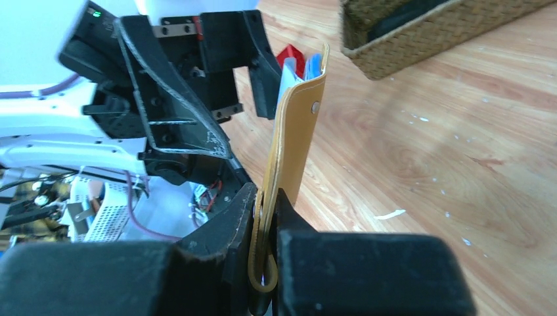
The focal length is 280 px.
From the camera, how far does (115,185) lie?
0.775 metres

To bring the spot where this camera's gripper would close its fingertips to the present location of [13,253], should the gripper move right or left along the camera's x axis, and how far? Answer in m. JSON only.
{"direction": "left", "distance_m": 0.025}

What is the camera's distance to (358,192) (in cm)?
32.6

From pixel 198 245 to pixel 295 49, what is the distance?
43.6cm

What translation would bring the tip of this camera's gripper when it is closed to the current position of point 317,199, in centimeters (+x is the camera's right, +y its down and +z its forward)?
(6.0, 3.7, 21.8)

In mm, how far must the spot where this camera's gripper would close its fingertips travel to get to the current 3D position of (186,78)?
152

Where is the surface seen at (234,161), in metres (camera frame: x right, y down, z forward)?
(-0.078, 0.010, 0.531)

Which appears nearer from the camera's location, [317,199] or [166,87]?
[166,87]

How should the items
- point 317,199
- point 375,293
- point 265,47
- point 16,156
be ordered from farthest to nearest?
point 16,156
point 317,199
point 265,47
point 375,293

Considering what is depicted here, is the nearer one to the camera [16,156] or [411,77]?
[411,77]

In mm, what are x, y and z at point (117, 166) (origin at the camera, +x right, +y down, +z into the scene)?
(-256, 17, 453)

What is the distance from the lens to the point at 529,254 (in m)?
0.208

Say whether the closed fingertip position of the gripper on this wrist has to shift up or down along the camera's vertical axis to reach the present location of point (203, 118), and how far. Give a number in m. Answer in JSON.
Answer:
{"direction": "up", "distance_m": 0.044}

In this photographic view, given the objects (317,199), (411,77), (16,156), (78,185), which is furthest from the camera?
(78,185)

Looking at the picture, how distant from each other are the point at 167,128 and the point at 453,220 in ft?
0.854

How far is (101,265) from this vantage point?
0.105 feet

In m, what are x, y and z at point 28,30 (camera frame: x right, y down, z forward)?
(-0.486, -0.247, 0.549)

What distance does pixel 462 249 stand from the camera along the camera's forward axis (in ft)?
0.784

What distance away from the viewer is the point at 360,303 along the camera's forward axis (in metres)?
0.029

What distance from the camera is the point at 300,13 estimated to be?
518 millimetres

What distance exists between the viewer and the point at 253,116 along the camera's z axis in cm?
53.0

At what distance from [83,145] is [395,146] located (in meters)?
0.434

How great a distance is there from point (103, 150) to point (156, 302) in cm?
46.3

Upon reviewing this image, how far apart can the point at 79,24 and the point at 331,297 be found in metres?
0.299

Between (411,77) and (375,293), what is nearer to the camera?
(375,293)

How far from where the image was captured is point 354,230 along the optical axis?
317mm

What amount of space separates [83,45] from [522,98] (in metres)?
0.384
